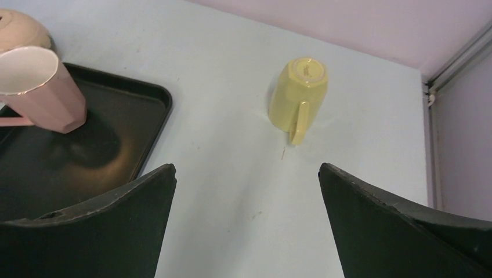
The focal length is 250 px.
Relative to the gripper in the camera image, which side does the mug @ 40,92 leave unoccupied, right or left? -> right
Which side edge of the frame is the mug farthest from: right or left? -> right
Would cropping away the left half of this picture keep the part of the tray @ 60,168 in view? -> no
